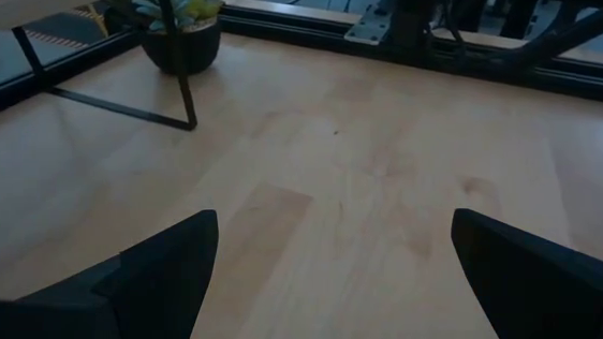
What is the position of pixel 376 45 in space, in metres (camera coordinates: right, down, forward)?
(0.102, -0.170, 0.474)

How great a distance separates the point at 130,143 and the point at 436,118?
0.312 m

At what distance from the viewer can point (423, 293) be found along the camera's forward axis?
21.6 cm

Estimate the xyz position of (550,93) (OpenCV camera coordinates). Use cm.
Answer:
(30.6, -9.3, 41.9)

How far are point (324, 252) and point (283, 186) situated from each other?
0.073 meters

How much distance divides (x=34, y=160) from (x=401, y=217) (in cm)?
32.0

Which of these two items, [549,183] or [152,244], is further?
[549,183]

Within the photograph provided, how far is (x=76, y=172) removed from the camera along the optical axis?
29.8cm

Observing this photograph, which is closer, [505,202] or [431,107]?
[505,202]

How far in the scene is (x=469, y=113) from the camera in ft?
1.248

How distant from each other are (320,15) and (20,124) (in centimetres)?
46.6

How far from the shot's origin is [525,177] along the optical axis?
0.300 m

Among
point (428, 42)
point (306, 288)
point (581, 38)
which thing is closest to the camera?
point (306, 288)

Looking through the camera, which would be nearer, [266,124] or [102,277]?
[102,277]

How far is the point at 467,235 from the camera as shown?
98 mm

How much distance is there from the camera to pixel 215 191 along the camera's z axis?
0.282m

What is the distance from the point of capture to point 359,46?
483mm

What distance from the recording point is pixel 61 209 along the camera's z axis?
0.867ft

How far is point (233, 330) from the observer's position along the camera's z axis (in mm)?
197

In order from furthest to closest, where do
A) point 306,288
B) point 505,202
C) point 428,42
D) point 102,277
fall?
point 428,42 > point 505,202 > point 306,288 > point 102,277

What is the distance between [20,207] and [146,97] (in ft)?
0.577

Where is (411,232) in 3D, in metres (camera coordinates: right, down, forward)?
(0.080, 0.046, 0.252)

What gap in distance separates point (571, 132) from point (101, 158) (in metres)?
0.465
